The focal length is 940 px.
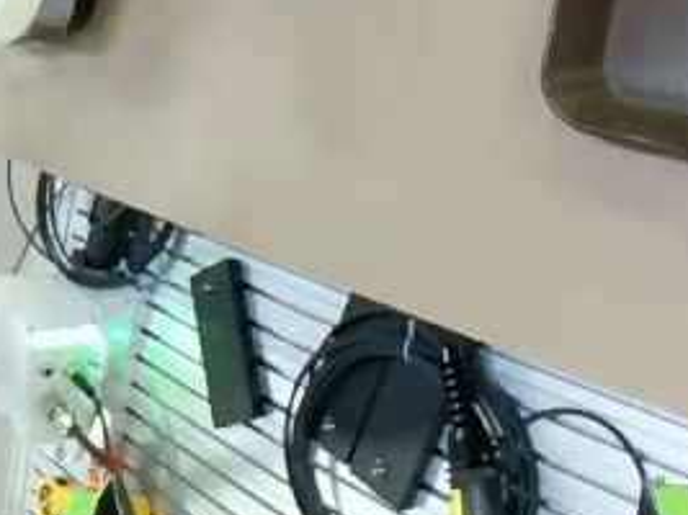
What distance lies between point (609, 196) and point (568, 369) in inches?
3.51

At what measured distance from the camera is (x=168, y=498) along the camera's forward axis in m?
0.92

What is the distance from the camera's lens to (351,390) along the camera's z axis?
2.434 feet

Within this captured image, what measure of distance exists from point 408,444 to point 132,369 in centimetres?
38.4

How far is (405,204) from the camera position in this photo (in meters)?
0.54

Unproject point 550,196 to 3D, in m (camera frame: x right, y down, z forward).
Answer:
(0.106, -0.031, 0.472)

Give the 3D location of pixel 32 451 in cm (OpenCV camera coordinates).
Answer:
(-37.5, 23.4, 106.7)

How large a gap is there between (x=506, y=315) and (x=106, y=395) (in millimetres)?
599

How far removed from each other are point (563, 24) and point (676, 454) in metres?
0.29

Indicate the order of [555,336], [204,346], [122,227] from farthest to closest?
1. [122,227]
2. [204,346]
3. [555,336]

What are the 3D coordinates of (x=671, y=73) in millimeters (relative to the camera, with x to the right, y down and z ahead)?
(157, -88, 425)

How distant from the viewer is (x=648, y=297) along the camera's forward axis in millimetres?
432

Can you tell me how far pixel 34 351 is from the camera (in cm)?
94.3

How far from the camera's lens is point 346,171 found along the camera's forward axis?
0.57 metres

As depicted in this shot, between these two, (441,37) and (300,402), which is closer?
(441,37)

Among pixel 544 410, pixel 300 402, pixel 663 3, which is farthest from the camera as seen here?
pixel 300 402

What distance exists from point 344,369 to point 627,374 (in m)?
0.34

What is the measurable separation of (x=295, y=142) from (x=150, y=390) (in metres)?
0.44

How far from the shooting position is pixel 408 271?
537mm

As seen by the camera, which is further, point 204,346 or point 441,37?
point 204,346

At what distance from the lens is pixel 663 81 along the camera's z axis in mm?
428

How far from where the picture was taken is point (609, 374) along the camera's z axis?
445mm

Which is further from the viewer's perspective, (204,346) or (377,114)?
(204,346)
